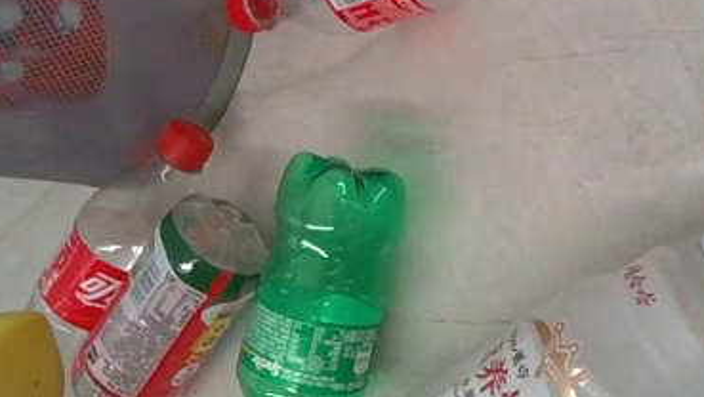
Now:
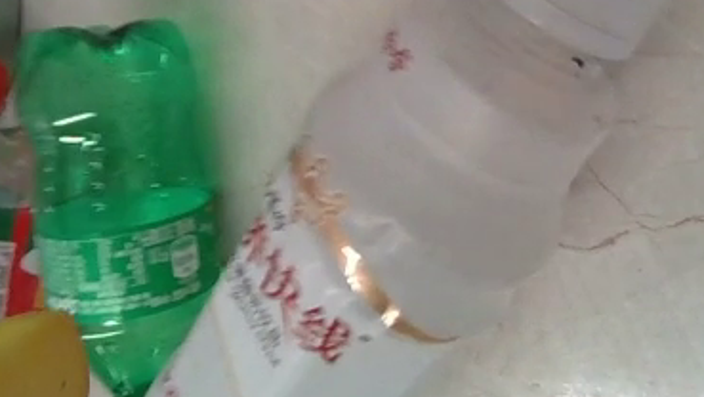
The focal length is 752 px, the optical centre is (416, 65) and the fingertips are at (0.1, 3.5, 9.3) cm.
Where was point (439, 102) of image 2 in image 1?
[668, 335]
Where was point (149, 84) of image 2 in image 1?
[380, 221]
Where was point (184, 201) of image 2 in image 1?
[374, 315]
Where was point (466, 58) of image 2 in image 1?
[693, 313]
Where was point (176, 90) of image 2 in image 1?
[393, 230]
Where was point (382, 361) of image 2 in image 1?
out of view
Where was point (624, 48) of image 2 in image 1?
out of view
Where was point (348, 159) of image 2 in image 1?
[594, 350]
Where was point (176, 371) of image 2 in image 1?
out of view
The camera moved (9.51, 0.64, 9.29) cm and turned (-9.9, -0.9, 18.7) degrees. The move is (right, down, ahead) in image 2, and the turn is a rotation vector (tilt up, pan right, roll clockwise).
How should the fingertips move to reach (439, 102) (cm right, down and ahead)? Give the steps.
In image 1: (668, 335)
Lens distortion: small
With the camera's turn undone = (668, 335) rotated by (9.9, 0.9, -18.7) degrees = (722, 107)
Disparity in x = 722 - 439 = 283 px
Pixels from centre = 722 - 416 = 306 px
Depth = (focal length · move right - pixels from centre · move ahead) / disparity = (752 · 9.51 - 306 · 9.29) / 283 = (7151.52 - 2842.74) / 283 = 4308.78 / 283 = 15.2 cm
Right of the camera = (x - centre x) · depth / focal length = (439 - 416) · 15.2 / 752 = 0.5 cm
Down from the camera = (y - centre y) · depth / focal length = (102 - 65) · 15.2 / 752 = 0.7 cm
From the fingertips = (right, down, depth) - fingertips = (0.5, 0.7, 15.2) - (0.1, 3.5, 9.3) = (0.4, -2.8, 5.9) cm
Is that point where the fingertips would close? no
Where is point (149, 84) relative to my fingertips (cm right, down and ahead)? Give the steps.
In image 1: (380, 221)
Lens distortion: small
With the camera's turn undone = (380, 221) rotated by (9.9, 0.9, -18.7) degrees = (422, 92)
Disparity in x = 422 - 149 = 273 px
Pixels from centre = 422 - 416 = 6 px
Depth = (focal length · move right - pixels from centre · move ahead) / disparity = (752 · 9.51 - 6 · 9.29) / 273 = (7151.52 - 55.74) / 273 = 7095.78 / 273 = 26.0 cm
Right of the camera = (x - centre x) · depth / focal length = (149 - 416) · 26.0 / 752 = -9.2 cm
Down from the camera = (y - centre y) · depth / focal length = (84 - 65) · 26.0 / 752 = 0.7 cm
From the fingertips = (right, down, depth) - fingertips = (-9.2, 0.7, 26.0) - (0.1, 3.5, 9.3) = (-9.3, -2.8, 16.7) cm
Is that point where the fingertips would close? no
